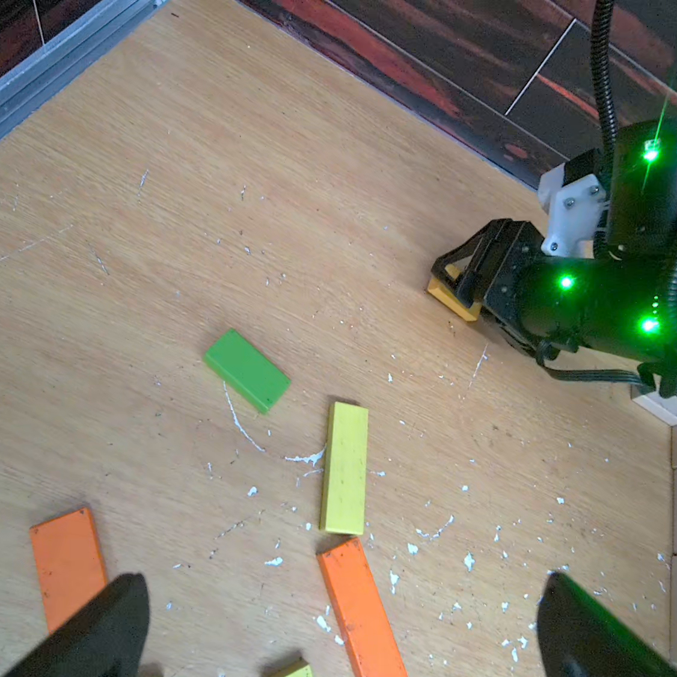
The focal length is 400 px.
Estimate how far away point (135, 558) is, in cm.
24.2
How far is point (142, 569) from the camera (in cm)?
24.2
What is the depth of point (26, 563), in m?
0.225
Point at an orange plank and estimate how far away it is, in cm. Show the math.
Pixel: (370, 642)
Edges: (341, 631), (386, 615)
Size in the image = √((386 − 341)² + (631 − 615)²) = 48 px
True size ≈ 3.1 cm
Distance from the camera = focal length × true size / size in the image = 400 × 3.1 / 48 = 25.8 cm
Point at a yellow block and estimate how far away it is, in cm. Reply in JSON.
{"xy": [346, 464], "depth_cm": 29.6}
